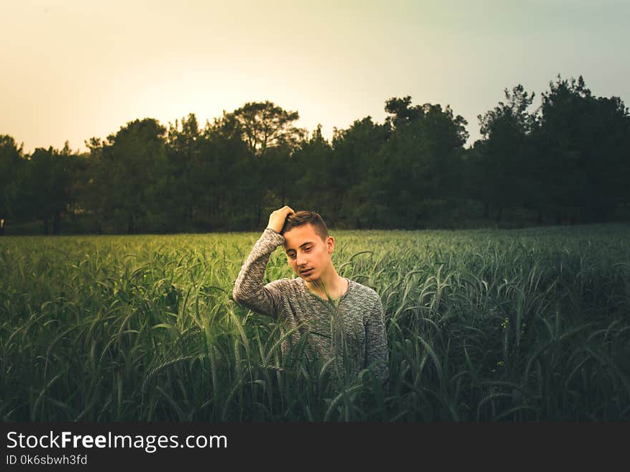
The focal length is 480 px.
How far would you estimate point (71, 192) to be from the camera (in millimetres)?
35063

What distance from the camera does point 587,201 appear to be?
36.1 m

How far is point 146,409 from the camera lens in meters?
1.49

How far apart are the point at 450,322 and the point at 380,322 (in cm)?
96

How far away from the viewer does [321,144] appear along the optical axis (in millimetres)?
37875

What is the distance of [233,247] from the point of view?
840cm

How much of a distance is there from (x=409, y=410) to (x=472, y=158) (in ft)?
131

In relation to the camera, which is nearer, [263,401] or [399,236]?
[263,401]

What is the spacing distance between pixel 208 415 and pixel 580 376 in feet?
4.45

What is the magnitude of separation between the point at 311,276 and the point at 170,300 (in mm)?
1731

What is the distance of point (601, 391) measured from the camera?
165 centimetres

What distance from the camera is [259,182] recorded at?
116ft

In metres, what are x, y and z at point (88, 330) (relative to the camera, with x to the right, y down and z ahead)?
(-1.05, 0.44, 2.19)

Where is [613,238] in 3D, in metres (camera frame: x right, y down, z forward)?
(7.26, 0.07, 11.55)

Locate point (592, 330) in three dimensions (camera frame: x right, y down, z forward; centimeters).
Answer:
(167, 57, 286)

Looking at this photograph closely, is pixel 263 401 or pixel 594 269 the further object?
pixel 594 269

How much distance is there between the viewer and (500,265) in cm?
529

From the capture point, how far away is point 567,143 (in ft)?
112

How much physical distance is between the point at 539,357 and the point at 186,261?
4651 millimetres

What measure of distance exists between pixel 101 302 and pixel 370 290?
189cm

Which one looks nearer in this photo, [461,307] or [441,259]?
[461,307]
